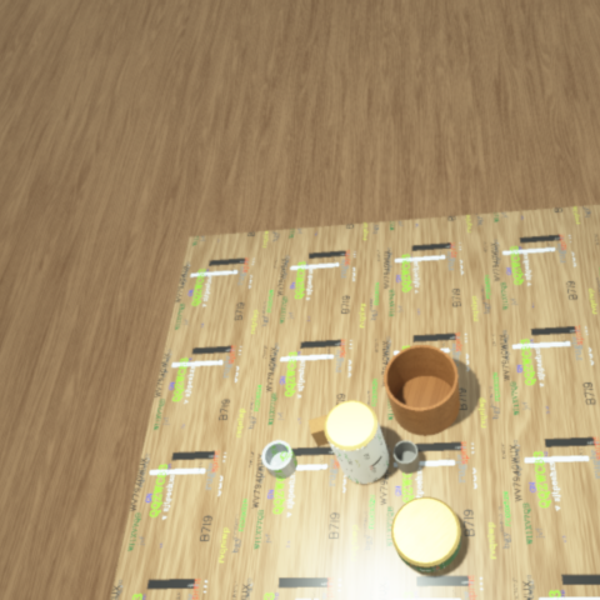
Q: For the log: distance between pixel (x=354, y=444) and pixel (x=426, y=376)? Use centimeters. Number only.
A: 20.9
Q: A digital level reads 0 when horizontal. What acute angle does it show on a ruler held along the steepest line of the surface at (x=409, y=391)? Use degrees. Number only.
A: 1
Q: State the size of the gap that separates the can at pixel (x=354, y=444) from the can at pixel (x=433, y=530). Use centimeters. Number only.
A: 5.7
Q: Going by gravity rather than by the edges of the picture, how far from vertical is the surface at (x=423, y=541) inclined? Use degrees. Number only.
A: 90
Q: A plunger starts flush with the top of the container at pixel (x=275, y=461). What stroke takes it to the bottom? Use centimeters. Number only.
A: 3.0
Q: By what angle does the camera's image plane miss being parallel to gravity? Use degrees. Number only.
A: 53
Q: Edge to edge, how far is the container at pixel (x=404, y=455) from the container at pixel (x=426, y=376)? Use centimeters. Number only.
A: 2.5
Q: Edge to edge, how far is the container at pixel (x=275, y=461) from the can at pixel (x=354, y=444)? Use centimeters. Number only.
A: 6.1
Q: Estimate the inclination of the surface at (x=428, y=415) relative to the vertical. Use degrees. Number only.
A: 0
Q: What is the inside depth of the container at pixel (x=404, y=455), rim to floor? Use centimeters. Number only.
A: 3.1
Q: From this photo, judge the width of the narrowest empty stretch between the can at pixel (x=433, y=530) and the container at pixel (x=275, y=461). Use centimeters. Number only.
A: 15.8
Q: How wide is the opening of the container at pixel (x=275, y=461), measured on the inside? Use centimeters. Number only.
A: 3.3
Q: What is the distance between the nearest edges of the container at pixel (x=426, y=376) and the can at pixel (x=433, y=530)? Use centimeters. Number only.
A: 9.5
